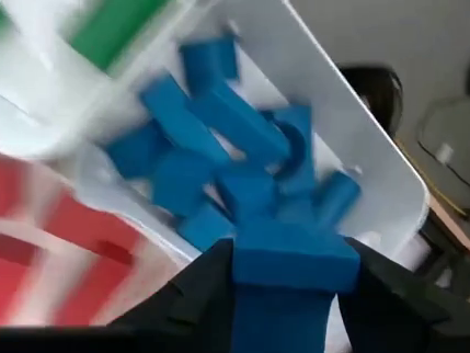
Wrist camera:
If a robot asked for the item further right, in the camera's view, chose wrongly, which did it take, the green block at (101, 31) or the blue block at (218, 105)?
the green block
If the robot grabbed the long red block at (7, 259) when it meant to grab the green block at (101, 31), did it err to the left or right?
left
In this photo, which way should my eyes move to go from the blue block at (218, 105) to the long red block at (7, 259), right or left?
left
